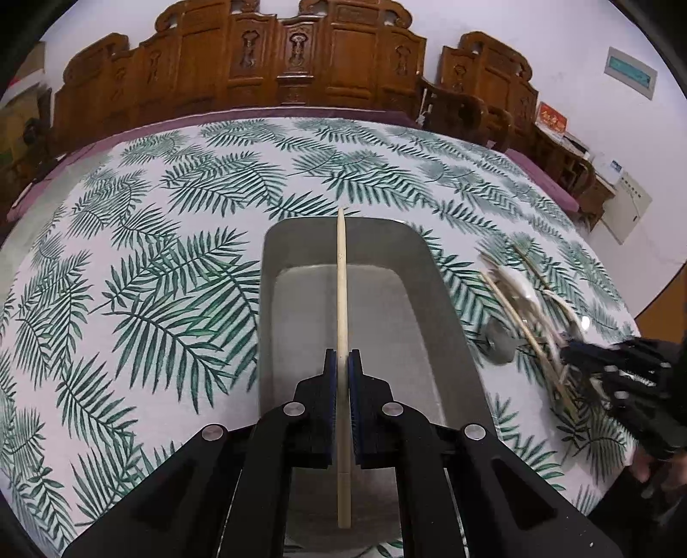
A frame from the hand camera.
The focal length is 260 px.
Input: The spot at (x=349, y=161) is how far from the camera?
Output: 381 millimeters
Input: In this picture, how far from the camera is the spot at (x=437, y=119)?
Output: 843 millimeters
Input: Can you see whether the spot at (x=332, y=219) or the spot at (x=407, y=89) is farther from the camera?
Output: the spot at (x=407, y=89)
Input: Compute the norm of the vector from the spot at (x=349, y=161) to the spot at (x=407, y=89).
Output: 997 millimeters
